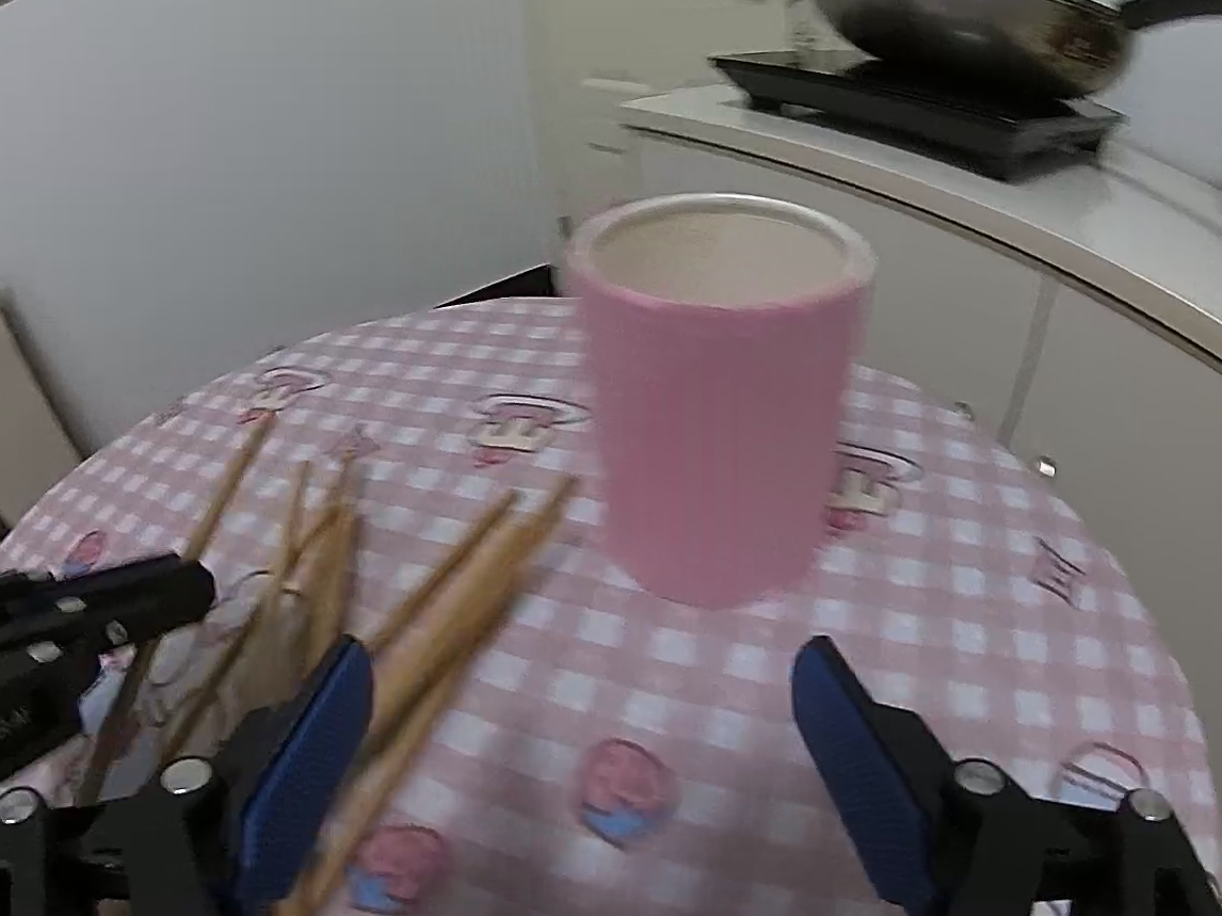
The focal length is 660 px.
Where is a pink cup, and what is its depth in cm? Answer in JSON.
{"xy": [721, 309], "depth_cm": 13.7}
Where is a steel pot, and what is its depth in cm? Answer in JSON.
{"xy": [964, 16], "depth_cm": 32.2}
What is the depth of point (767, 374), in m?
0.15
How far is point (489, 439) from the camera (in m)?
0.29
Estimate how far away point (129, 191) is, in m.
1.09
